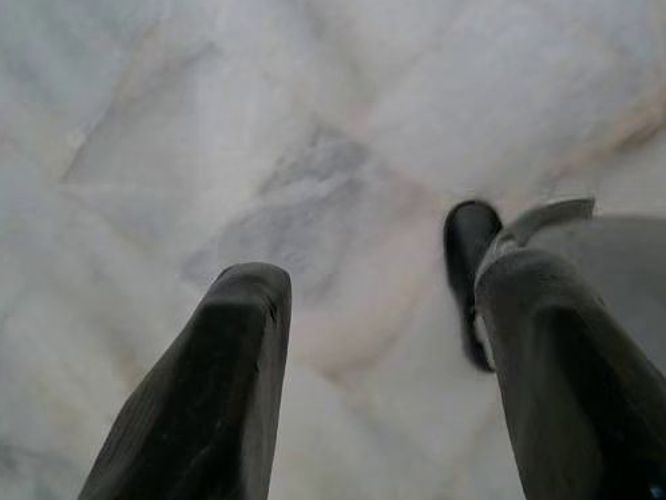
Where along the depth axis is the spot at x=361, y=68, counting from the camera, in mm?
581 millimeters
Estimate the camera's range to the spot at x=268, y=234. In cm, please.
61.6 centimeters
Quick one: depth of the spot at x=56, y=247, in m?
0.657 meters
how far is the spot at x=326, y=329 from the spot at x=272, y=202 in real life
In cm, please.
15.7 centimeters
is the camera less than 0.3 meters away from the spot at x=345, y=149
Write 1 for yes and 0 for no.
0
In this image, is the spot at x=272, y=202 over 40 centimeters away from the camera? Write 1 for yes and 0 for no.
1
